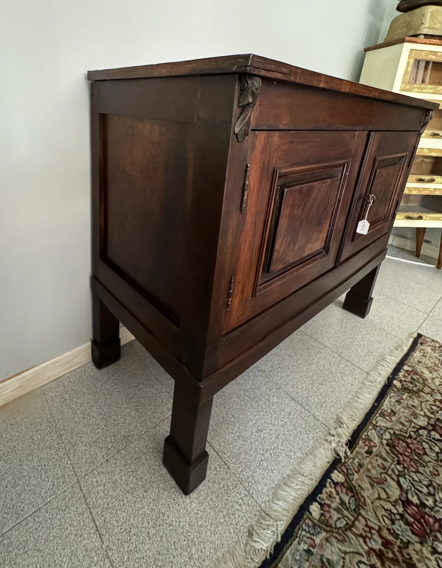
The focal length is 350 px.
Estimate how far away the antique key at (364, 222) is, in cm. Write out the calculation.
Edge pixels: (372, 194), (360, 234)
True size: about 12.2 cm
Apparent size = sqrt((372 - 360)^2 + (234 - 194)^2) = 42 px
Depth = focal length * true size / apparent size = 350 * 12.2 / 42 = 101.7 cm
